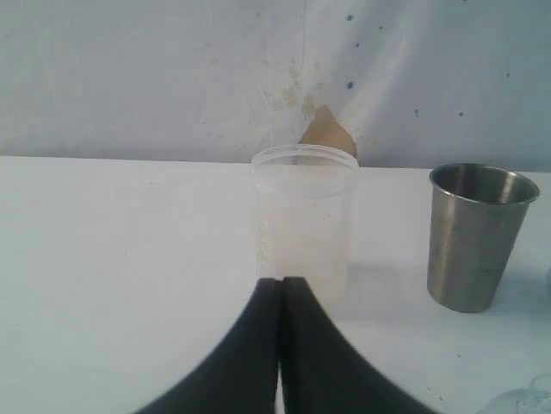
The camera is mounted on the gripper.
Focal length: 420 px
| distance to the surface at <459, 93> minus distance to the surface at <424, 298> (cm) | 27 |
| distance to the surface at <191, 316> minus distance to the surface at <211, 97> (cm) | -30 |
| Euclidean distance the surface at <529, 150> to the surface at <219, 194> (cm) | 53 |
